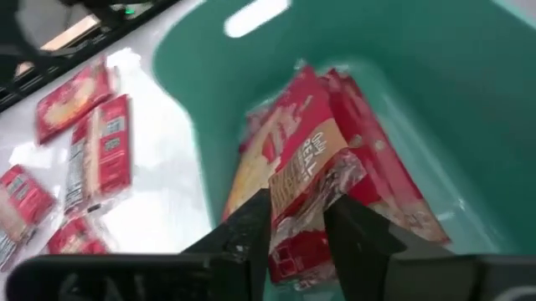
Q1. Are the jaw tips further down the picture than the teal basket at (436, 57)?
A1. yes

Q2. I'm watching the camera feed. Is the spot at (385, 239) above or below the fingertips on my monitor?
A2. below

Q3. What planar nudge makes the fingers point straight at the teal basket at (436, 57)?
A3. right by 9.3 cm and up by 5.3 cm

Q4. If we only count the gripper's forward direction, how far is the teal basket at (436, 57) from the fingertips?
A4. around 8.0 cm

